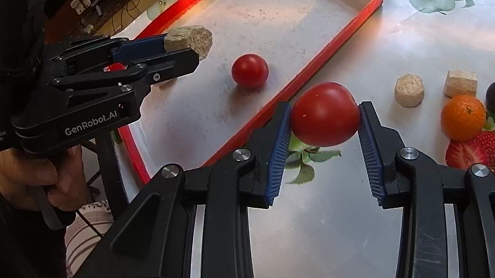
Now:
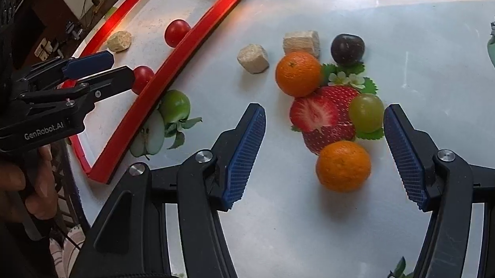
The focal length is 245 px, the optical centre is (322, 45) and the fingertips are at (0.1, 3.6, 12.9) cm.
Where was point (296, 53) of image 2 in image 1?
[467, 96]
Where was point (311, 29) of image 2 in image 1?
[469, 69]
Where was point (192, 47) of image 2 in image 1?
[326, 58]
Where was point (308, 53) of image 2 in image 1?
[474, 97]
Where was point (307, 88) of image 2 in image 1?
[473, 134]
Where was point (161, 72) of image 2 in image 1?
[293, 83]
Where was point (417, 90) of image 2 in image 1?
out of view
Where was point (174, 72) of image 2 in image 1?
[301, 84]
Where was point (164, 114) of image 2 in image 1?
[291, 138]
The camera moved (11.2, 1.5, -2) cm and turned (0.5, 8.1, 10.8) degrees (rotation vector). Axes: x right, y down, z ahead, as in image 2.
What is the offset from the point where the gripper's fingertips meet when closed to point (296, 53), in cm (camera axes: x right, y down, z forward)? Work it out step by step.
In image 1: (467, 96)
Lens distortion: too large to triangulate
Estimated depth ≈ 18.9 cm
Right of the camera = (x - centre x) · depth / focal length = (296 - 322) · 18.9 / 245 = -2.0 cm
Down from the camera = (y - centre y) · depth / focal length = (53 - 45) · 18.9 / 245 = 0.6 cm
From the fingertips = (right, down, depth) - fingertips = (-2.0, 0.6, 18.9) - (0.1, 3.6, 12.9) = (-2.1, -3.0, 6.0) cm
Between the fingers? no
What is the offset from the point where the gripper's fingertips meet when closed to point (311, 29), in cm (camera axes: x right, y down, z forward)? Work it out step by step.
In image 1: (469, 69)
Lens distortion: too large to triangulate
Estimated depth ≈ 24.0 cm
Right of the camera = (x - centre x) · depth / focal length = (311 - 322) · 24.0 / 245 = -1.1 cm
Down from the camera = (y - centre y) · depth / focal length = (29 - 45) · 24.0 / 245 = -1.6 cm
From the fingertips = (right, down, depth) - fingertips = (-1.1, -1.6, 24.0) - (0.1, 3.6, 12.9) = (-1.2, -5.2, 11.1) cm
Between the fingers? no
